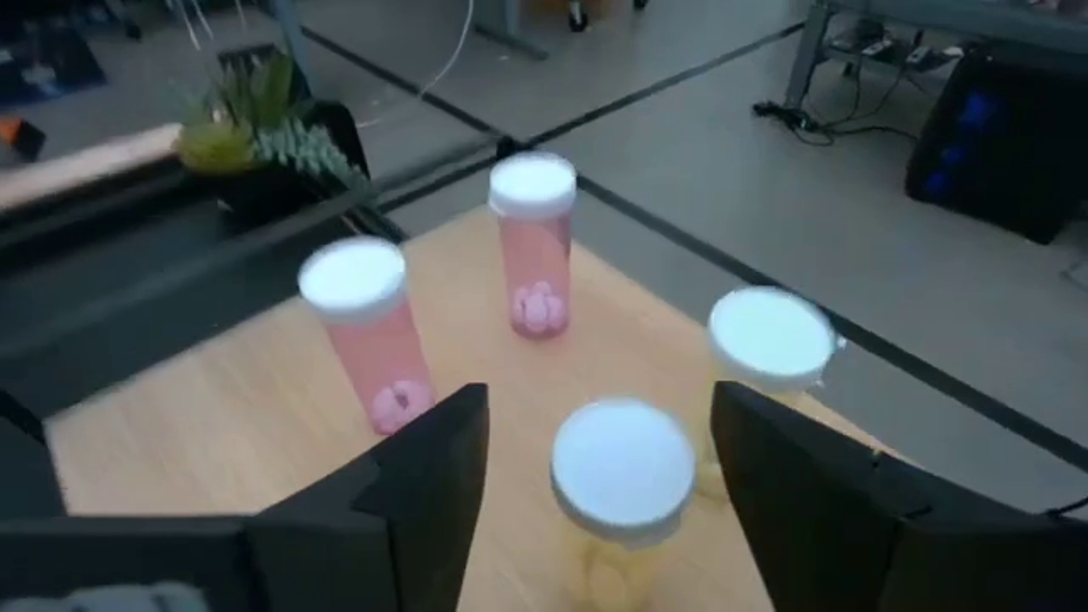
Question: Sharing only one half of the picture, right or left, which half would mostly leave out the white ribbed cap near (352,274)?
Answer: right

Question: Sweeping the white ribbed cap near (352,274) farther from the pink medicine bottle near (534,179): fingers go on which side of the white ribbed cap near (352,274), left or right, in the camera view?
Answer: right

